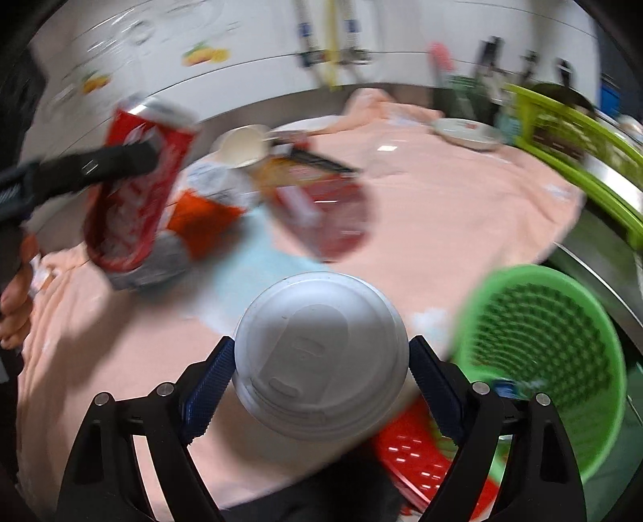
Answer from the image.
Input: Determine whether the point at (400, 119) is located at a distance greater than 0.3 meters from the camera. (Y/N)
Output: Y
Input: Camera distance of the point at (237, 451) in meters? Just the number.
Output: 0.125
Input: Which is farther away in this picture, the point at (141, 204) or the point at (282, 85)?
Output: point at (282, 85)
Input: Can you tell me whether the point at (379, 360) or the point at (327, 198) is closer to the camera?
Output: point at (379, 360)
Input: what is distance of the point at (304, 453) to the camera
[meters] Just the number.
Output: 0.135
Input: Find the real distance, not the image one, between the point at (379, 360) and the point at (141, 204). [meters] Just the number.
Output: 0.150
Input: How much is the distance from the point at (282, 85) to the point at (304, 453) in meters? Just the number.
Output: 0.662
